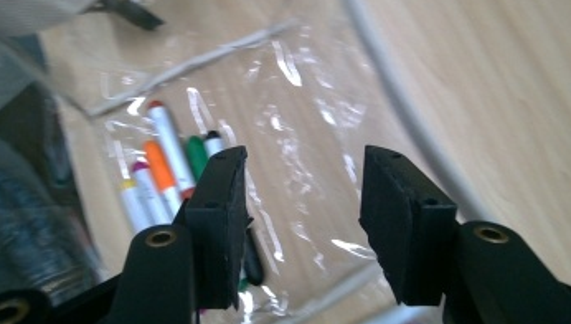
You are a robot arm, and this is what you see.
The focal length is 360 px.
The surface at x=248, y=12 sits 14.0 in from the camera.
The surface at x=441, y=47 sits 14.1 in from the camera.
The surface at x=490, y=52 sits 14.2 in from the camera.
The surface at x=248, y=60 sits 13.5 in from the camera.
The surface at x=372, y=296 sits 11.9 in from the camera.
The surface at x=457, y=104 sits 13.6 in from the camera.
